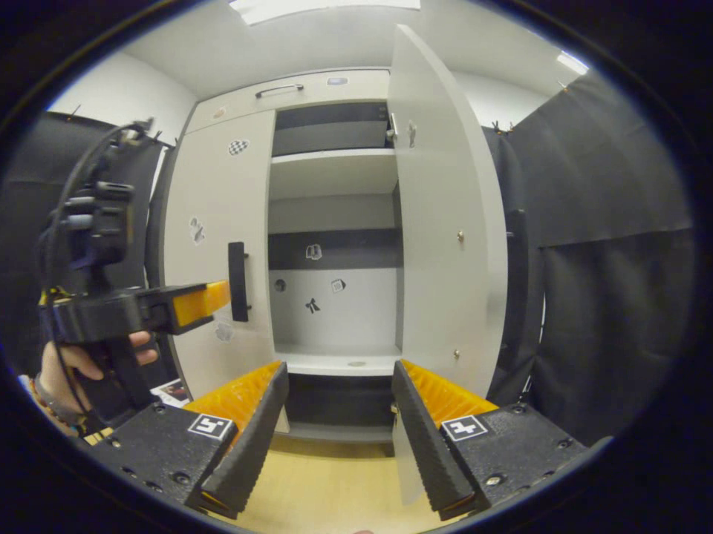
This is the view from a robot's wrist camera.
**Question:** Compare point column 473, row 130 with point column 529, row 356: which one is closer to the camera?
**Answer:** point column 473, row 130

**Question:** Checking: how far is point column 486, row 119 from my camera right now?
**Answer:** 0.433 m

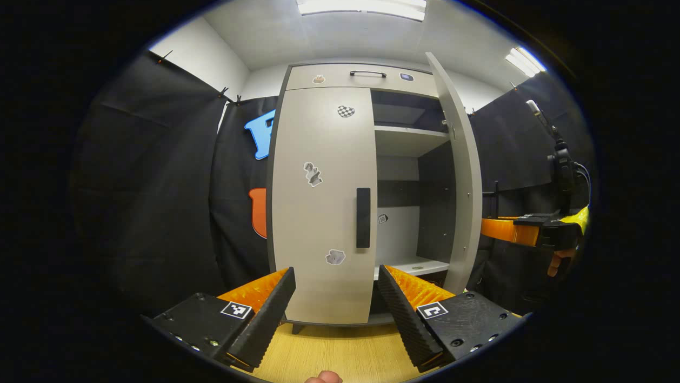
**Question:** Compare point column 418, row 170 with point column 224, row 304: which one is closer to the camera?
**Answer:** point column 224, row 304

**Question:** Checking: how far is point column 410, row 252 from my camera right now?
**Answer:** 0.646 m

